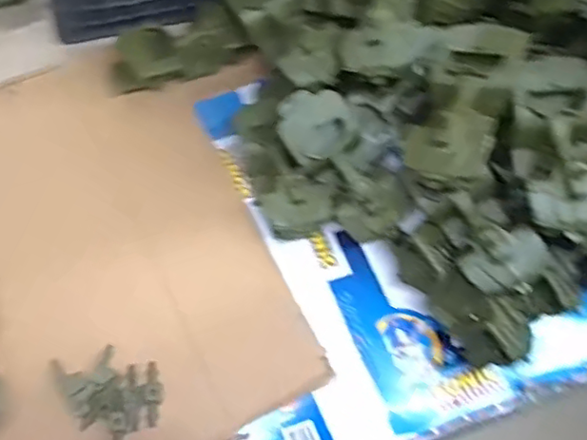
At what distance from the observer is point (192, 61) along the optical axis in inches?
29.41

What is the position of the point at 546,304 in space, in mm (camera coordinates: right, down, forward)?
(272, 96, 731)

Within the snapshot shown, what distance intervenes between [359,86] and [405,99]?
0.063 m

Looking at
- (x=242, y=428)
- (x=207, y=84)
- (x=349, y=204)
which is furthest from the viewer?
(x=207, y=84)

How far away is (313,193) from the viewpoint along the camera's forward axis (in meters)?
0.703

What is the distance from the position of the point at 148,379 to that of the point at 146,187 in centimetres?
24.4

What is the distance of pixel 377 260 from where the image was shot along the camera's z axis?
749mm

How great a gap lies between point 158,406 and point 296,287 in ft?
0.719

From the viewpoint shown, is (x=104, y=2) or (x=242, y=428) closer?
(x=242, y=428)

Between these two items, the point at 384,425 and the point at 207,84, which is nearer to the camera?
the point at 384,425

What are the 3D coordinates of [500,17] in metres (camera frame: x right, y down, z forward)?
(0.219, -0.221, 0.730)

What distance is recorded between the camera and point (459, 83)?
668 mm

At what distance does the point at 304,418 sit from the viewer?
2.153 ft

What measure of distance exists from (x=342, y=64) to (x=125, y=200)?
0.986 feet

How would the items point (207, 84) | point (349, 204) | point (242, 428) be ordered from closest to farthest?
point (242, 428) → point (349, 204) → point (207, 84)

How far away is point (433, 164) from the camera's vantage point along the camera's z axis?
633 mm

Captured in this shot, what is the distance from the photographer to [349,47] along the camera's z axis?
69.2 centimetres

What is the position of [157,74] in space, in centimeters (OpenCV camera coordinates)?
(-16.9, -17.9, 71.9)

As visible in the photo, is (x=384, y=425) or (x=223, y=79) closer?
(x=384, y=425)

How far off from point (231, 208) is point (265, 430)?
27.1 cm

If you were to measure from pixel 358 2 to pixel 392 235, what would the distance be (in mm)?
269

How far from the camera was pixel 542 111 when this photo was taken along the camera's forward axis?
2.168ft

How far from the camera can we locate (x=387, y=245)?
0.752 metres
